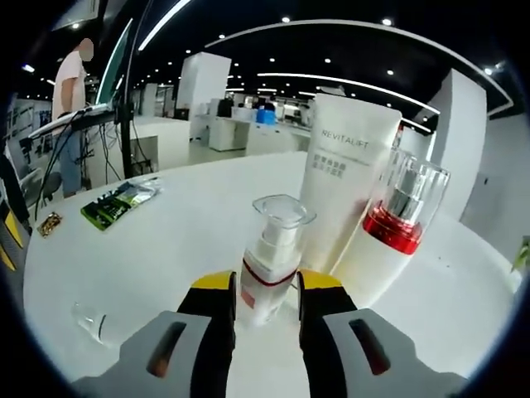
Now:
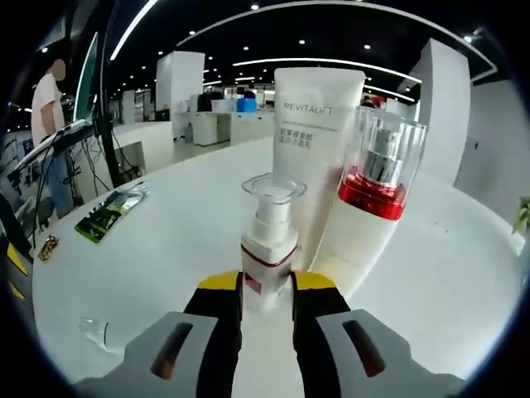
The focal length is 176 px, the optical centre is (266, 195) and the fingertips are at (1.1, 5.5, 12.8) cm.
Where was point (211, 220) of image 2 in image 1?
[221, 228]
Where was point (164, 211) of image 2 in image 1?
[175, 212]
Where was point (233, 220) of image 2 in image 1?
[240, 230]
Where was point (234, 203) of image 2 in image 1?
[246, 216]
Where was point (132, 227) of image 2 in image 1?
[141, 222]
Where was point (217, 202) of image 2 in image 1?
[229, 212]
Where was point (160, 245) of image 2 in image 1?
[168, 244]
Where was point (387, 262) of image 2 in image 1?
[396, 292]
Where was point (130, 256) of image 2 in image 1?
[135, 251]
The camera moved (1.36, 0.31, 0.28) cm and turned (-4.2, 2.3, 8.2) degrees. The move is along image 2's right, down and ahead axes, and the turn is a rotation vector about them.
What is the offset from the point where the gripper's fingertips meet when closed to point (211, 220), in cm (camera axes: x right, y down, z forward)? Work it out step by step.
Match in image 1: (221, 228)
Lens distortion: small
Corrected for the turn = (221, 228) rotated by (4.2, -2.3, -8.2) degrees = (218, 222)
Shift in x = 218 − 211 = 7 px, too small to triangulate
Estimated depth ≈ 24.9 cm
Right of the camera ≈ -8.1 cm
Down from the camera ≈ 3.6 cm
Offset = (right, down, depth) − fingertips = (-8.1, 3.6, 24.9) − (1.1, 5.5, 12.8) = (-9.2, -1.9, 12.1) cm
Between the fingers? no
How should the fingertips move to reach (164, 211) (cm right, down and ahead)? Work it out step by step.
Match in image 1: (175, 212)
Lens distortion: too large to triangulate
Estimated depth ≈ 25.7 cm
Right of the camera ≈ -17.0 cm
Down from the camera ≈ 2.7 cm
Offset = (right, down, depth) − fingertips = (-17.0, 2.7, 25.7) − (1.1, 5.5, 12.8) = (-18.1, -2.8, 12.9) cm
Between the fingers? no
